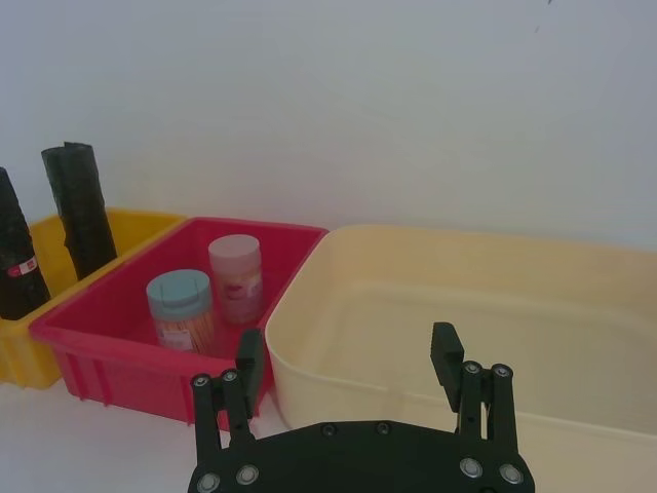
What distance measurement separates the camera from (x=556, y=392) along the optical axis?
13.42 inches

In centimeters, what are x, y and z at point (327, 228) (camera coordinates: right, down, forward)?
(-0.3, -2.4, 54.1)

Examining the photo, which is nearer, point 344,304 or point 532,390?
point 532,390

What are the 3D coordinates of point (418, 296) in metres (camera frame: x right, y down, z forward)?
(0.099, 0.056, 0.456)

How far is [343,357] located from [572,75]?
365 millimetres

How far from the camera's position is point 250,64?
478mm

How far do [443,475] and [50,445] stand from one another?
0.32 metres

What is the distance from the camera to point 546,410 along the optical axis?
325 millimetres

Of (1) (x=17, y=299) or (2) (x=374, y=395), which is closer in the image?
(2) (x=374, y=395)

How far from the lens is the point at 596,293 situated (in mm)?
428

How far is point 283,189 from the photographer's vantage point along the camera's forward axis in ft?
1.75

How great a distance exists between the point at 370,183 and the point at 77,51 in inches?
16.28

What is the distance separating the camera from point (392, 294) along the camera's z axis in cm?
45.9

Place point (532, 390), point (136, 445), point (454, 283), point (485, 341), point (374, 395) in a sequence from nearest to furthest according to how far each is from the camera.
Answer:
1. point (374, 395)
2. point (136, 445)
3. point (532, 390)
4. point (485, 341)
5. point (454, 283)

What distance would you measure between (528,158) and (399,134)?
0.15 metres

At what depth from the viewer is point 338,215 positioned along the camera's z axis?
531 mm

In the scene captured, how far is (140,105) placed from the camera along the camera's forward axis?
52.9 cm

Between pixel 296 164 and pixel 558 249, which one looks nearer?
pixel 558 249

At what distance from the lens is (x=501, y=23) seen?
1.322ft

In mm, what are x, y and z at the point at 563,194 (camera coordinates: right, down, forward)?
(266, -60, 458)

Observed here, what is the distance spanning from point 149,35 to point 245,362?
48.9 centimetres

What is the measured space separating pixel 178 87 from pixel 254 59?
110 mm

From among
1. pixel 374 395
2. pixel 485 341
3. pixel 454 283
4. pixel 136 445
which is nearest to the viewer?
pixel 374 395
